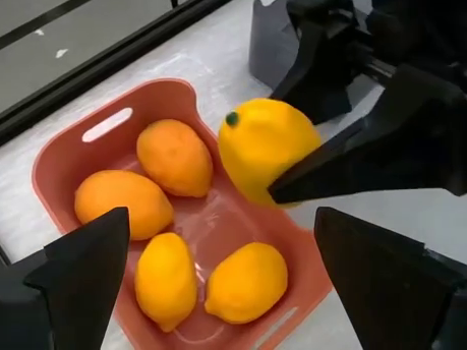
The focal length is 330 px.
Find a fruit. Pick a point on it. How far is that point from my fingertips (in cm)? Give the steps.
Where the fingertips would meet: pixel (223, 227), depth ≈ 11.0 cm
Fruit: pixel (112, 188), depth ≈ 25.6 cm
Ahead = object depth - fingertip depth = 25.6 - 11.0 = 14.6 cm
Right of the fingertips ≈ -7.3 cm
Down from the fingertips ≈ -0.5 cm
Distance = √(ahead² + right² + down²) = √(14.6² + (-7.3)² + (-0.5)²) = 16.3 cm
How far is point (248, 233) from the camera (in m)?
0.298
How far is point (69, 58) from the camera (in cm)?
149.0
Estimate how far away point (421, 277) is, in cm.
6.4
